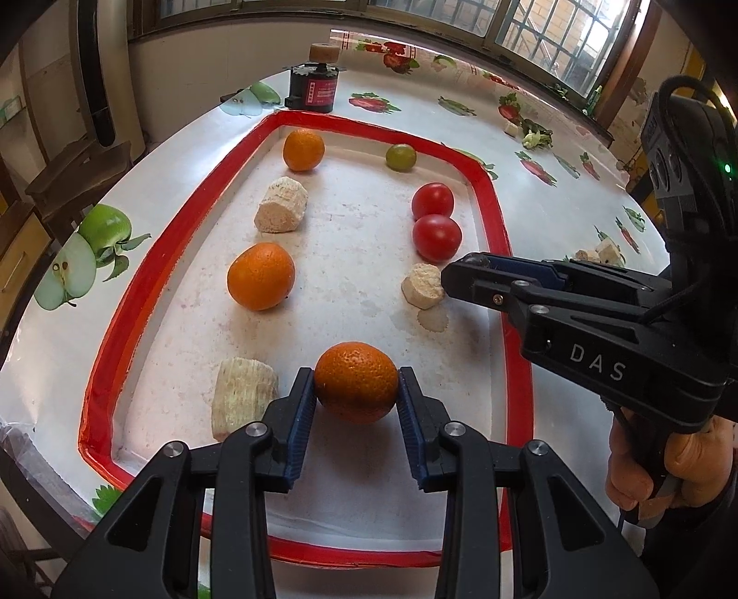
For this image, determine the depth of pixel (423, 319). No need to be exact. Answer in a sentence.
Relative to the camera, pixel (423, 319) sits at a depth of 16cm.

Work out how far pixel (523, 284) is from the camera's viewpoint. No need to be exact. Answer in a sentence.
The distance between the lens and pixel (523, 284) is 10cm.

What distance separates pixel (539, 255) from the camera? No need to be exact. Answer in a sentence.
Pixel (539, 255) sits 22cm from the camera.

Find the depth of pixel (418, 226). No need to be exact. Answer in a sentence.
Pixel (418, 226) appears at a camera distance of 17cm.

